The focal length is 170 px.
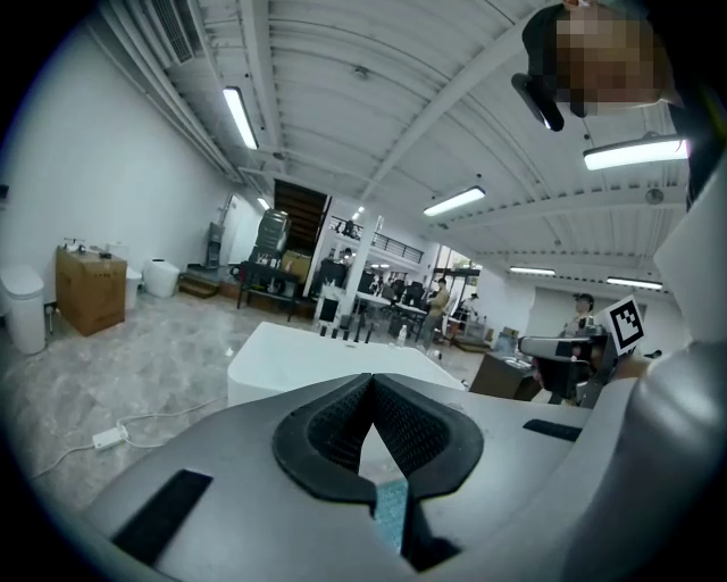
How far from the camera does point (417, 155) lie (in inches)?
73.62

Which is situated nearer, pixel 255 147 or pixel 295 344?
pixel 295 344

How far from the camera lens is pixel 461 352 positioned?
13.729 feet

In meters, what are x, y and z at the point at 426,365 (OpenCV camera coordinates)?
(0.493, 0.643, 1.356)

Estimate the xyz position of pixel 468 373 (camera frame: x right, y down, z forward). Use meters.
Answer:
(1.952, 1.632, 2.898)

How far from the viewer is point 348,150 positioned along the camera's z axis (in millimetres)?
2118

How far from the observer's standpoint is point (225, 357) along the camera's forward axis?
1.34 m

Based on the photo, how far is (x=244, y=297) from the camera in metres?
2.95

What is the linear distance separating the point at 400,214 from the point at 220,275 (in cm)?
431.1

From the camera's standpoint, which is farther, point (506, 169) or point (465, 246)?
point (465, 246)

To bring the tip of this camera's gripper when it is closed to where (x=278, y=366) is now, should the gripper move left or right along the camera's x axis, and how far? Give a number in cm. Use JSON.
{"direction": "left", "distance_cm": 46.7}

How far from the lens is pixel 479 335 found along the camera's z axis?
5.49m

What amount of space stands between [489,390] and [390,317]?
9.687 feet

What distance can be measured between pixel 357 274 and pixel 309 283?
1.05 meters

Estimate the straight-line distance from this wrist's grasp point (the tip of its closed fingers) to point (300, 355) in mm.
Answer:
1018

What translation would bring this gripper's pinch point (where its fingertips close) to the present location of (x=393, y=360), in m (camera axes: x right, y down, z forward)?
(0.190, 0.509, 1.189)

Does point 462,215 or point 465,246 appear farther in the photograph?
point 465,246

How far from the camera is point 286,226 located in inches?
134.65

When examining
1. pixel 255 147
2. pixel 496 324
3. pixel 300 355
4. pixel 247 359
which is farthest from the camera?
pixel 496 324

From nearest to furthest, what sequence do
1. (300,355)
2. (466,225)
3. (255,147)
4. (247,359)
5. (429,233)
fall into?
1. (247,359)
2. (300,355)
3. (255,147)
4. (466,225)
5. (429,233)

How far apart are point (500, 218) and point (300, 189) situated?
4.06 m

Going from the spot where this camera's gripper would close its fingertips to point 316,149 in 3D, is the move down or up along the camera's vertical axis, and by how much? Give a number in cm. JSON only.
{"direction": "up", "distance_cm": 226.2}

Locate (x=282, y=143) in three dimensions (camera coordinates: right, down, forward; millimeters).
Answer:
(-1352, -2296, 2043)

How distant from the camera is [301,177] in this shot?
315.4 centimetres

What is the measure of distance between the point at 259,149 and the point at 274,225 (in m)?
1.50

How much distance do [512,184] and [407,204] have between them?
202.8 cm

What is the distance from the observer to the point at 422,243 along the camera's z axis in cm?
601.6
